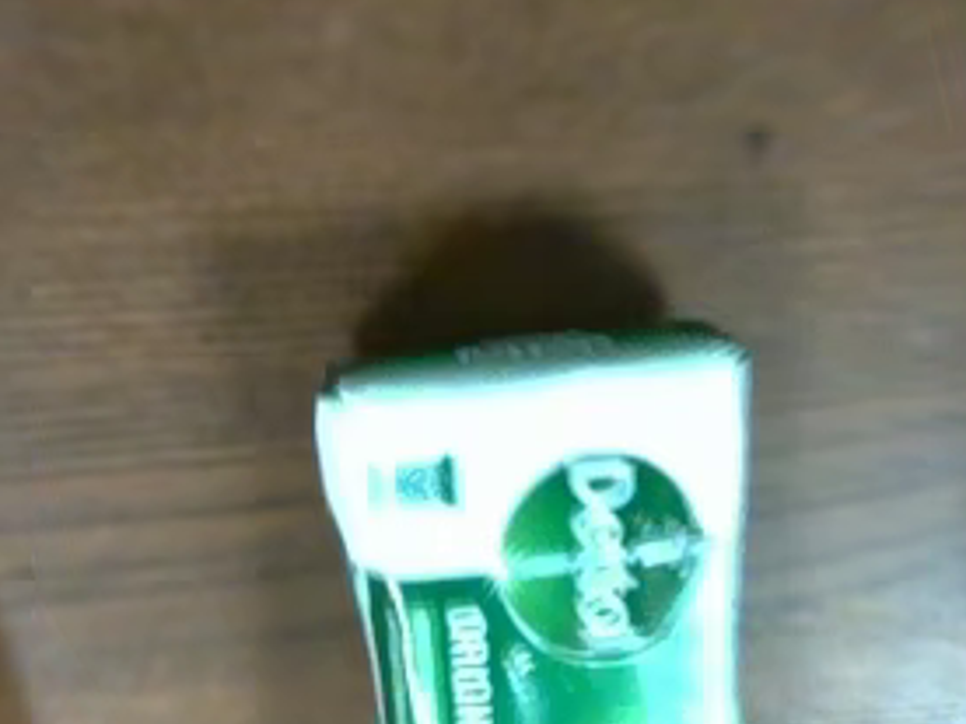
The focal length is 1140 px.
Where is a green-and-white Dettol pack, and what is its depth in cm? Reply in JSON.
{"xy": [537, 452], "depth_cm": 14.2}
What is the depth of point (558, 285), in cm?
16.9
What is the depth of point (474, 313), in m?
0.17
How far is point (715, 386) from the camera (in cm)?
14.5
